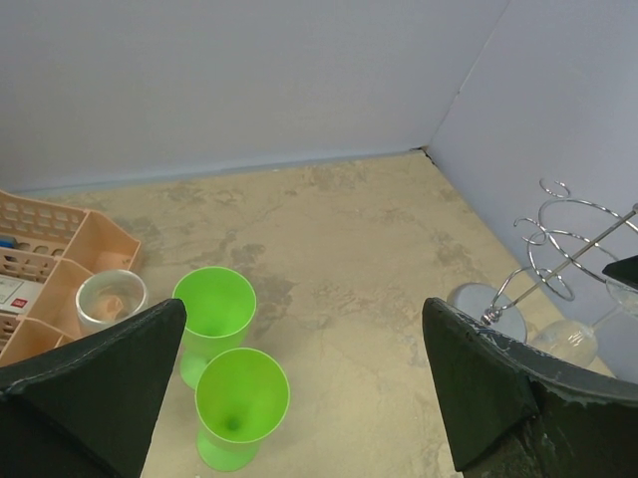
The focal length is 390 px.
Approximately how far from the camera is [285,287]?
2.037 feet

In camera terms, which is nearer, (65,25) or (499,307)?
(65,25)

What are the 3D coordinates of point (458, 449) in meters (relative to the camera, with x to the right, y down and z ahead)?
(0.039, 0.060, 0.112)

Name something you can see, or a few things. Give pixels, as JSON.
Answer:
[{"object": "small clear cup", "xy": [110, 301]}]

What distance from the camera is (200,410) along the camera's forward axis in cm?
34.9

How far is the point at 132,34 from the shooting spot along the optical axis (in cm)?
52.4

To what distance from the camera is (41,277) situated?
0.487m

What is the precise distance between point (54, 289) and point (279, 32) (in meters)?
0.489

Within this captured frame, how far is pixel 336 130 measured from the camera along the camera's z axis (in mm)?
837

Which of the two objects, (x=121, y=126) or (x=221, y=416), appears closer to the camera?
(x=221, y=416)

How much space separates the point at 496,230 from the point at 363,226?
0.358 meters

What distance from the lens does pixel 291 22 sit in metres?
0.612

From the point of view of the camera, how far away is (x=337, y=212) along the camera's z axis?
762mm

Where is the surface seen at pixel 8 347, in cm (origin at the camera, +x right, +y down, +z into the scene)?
(-31.6, 10.5, 38.3)

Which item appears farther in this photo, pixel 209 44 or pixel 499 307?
pixel 499 307

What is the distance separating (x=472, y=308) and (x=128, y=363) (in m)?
0.650

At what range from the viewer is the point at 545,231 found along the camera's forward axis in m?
0.780

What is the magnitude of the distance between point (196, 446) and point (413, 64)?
0.769 meters
